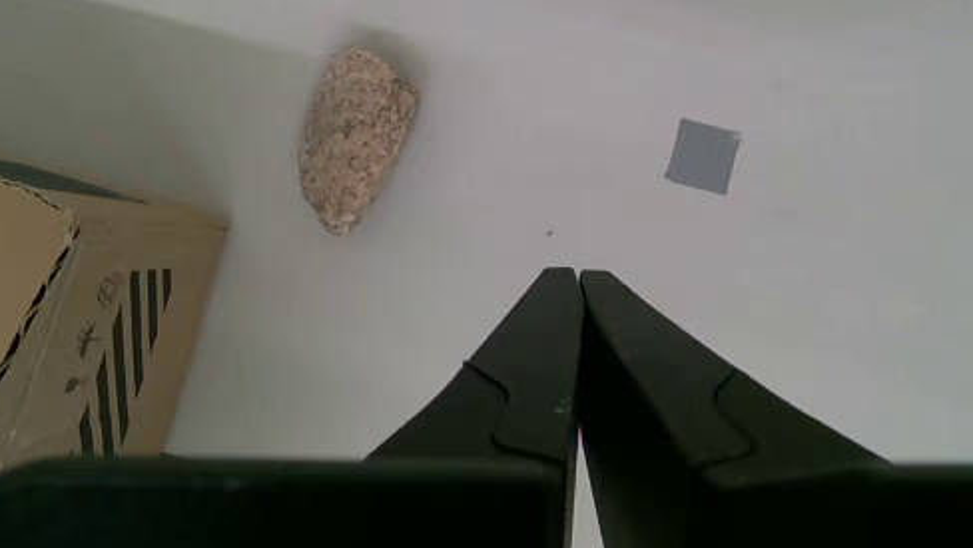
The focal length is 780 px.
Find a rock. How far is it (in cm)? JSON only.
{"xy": [363, 106], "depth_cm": 29.7}
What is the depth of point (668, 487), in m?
0.064
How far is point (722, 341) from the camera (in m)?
0.301
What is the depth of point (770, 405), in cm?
6.7
